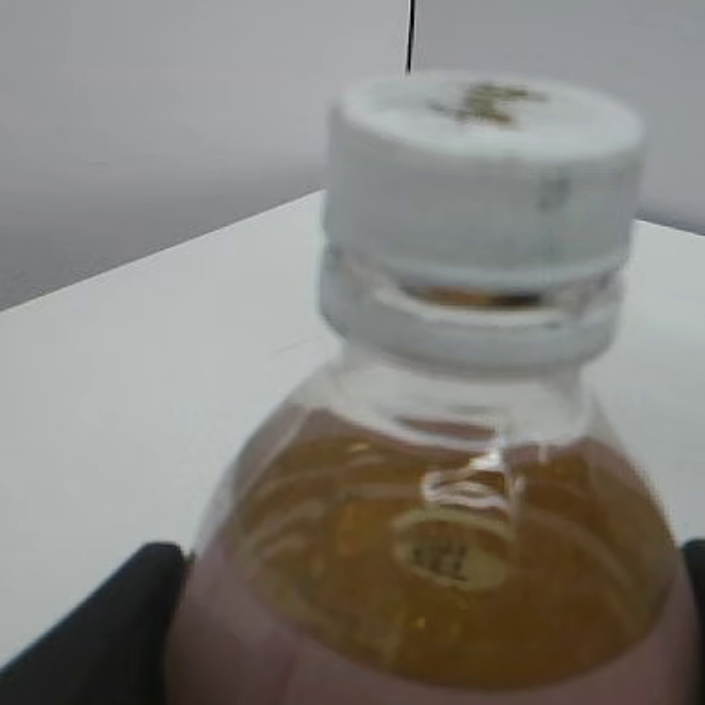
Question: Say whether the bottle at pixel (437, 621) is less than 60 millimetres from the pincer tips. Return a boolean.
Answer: true

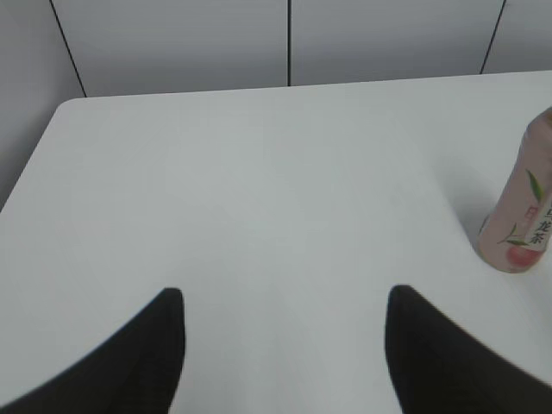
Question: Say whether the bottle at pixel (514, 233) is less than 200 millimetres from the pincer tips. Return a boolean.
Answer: false

